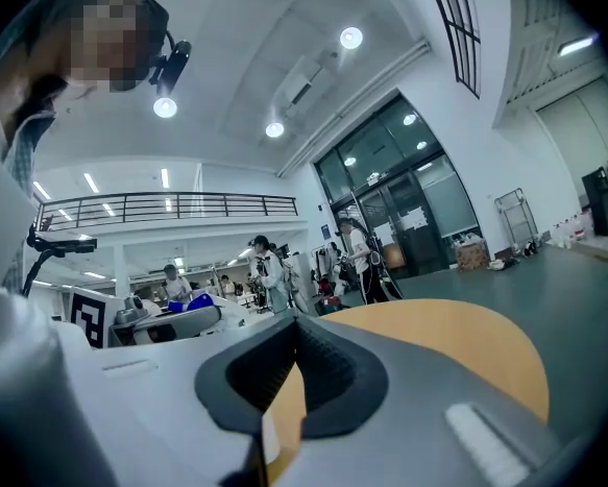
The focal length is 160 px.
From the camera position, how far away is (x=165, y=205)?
2.642 m

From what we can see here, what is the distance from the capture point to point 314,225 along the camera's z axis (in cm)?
427.3

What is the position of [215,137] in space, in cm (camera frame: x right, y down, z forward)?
(-226.9, -273.7, 326.8)

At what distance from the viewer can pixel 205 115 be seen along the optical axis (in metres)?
2.595

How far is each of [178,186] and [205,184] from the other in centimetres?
201.1

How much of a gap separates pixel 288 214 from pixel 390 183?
2696 mm

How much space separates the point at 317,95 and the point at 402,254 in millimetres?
3908

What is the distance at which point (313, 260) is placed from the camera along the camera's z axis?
161.87 inches

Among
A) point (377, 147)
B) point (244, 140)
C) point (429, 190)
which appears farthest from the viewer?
point (244, 140)

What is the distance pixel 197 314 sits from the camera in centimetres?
14.4

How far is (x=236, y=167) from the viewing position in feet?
12.445

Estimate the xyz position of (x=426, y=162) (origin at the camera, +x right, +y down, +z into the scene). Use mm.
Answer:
(2355, -1559, 2403)

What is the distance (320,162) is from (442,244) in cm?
364.5

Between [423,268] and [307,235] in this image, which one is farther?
[307,235]

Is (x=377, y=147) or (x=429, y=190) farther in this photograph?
(x=377, y=147)

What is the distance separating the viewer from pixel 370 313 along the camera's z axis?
23.45 inches

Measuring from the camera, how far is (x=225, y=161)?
3499 millimetres

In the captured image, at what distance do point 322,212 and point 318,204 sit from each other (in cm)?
24.0

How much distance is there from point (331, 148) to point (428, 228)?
3064 millimetres

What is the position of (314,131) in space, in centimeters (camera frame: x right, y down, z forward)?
(27.7, -287.3, 355.8)

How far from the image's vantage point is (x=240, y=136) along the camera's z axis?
11.574 ft

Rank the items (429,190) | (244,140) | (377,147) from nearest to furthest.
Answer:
1. (429,190)
2. (377,147)
3. (244,140)

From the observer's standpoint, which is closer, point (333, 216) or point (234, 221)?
point (234, 221)
